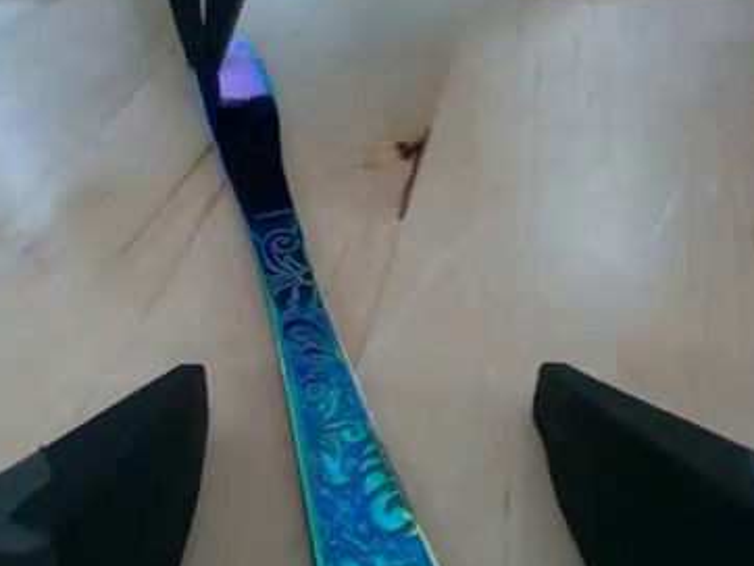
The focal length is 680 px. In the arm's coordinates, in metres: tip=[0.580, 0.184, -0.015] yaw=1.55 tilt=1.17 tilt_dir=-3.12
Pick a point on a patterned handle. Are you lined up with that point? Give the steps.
Patterned handle: pixel (348, 460)
Going straight down, the gripper lands at: (379, 394)
Offset right in the image ~ -0.006 m
Offset up in the image ~ -0.016 m
Image right, in the arm's axes = (cos(yaw), sin(yaw)) = (cos(1.55), sin(1.55)) = (0.021, 1.000)
Image up, in the arm's axes = (-sin(yaw), cos(yaw)) = (-1.000, 0.021)
Move = offset right * image right + offset up * image up = -0.006 * (0.021, 1.000) + (-0.016) * (-1.000, 0.021) = (0.016, -0.006) m
Target = tip + move = (0.580, 0.184) + (0.016, -0.006) = (0.596, 0.178) m
Length of the move = sqrt(0.016**2 + (-0.006)**2) = 0.017 m
Lined up (within 0.02 m)? 0.017 < 0.02, so yes
